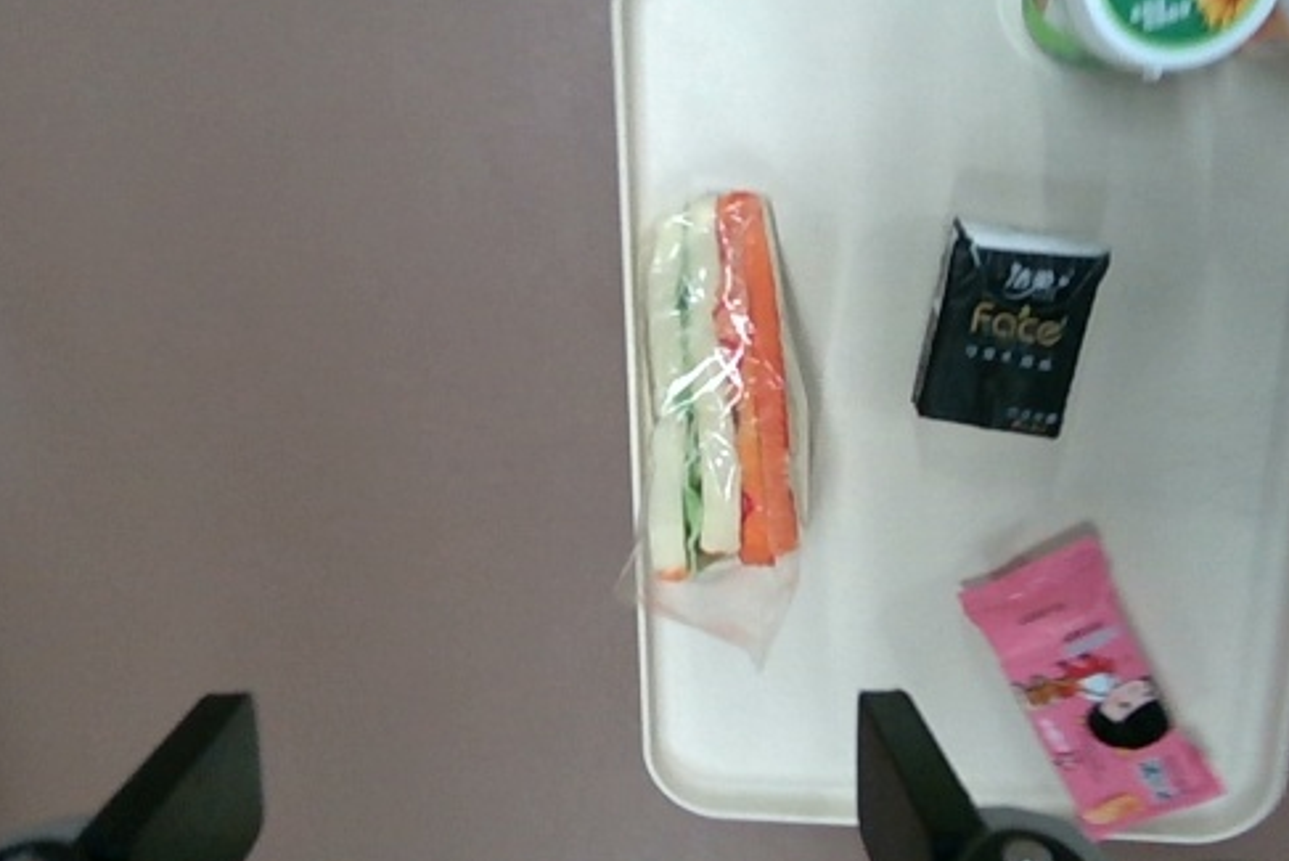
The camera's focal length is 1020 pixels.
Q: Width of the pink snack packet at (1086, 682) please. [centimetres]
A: 4.8
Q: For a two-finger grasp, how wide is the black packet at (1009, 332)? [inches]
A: 2.0
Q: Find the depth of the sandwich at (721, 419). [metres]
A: 0.374
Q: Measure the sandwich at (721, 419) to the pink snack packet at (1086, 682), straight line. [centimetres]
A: 17.3
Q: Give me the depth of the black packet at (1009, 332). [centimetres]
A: 36.5
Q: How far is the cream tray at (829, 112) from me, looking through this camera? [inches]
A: 15.0
